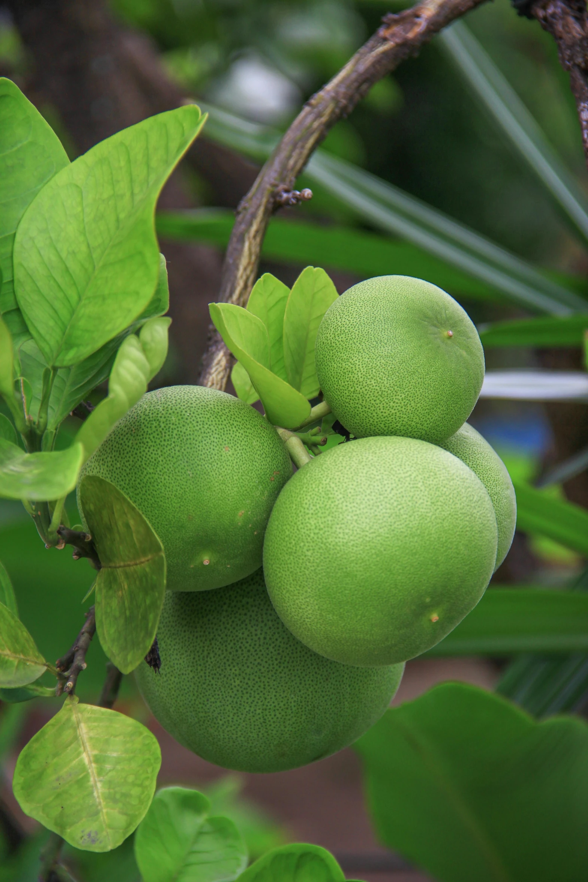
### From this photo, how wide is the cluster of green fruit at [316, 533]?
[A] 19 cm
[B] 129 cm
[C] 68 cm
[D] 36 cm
[A]

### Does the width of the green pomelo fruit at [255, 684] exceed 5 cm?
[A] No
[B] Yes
[B]

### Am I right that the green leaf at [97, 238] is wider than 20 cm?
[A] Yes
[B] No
[B]

